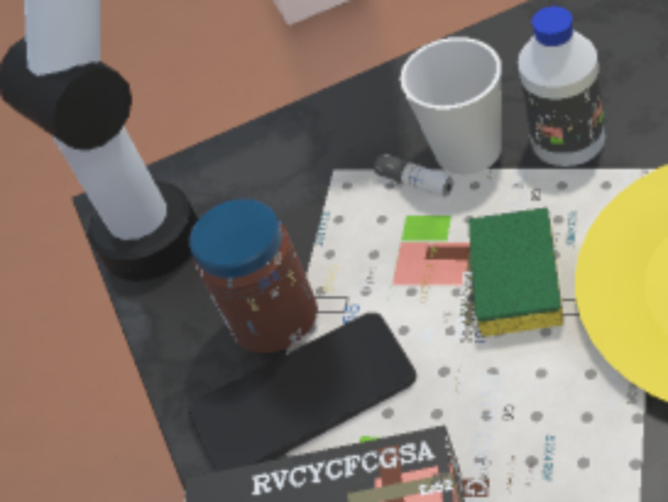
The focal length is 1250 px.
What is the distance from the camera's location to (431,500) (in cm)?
77.2

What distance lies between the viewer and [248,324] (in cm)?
91.7

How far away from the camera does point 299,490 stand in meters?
0.800

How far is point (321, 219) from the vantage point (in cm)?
102.2

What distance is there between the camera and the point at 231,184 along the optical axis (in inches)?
42.14

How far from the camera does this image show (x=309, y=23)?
8.312 feet

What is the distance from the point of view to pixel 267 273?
0.882 m

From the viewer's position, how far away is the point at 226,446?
89.8cm
